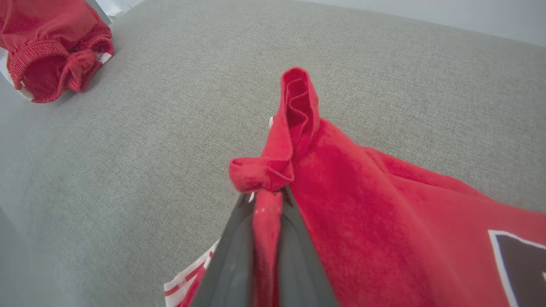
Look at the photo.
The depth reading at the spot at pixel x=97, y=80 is 11.0 in.
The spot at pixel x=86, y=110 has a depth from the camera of 10.1 in.
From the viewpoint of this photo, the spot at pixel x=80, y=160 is 8.9 in away.
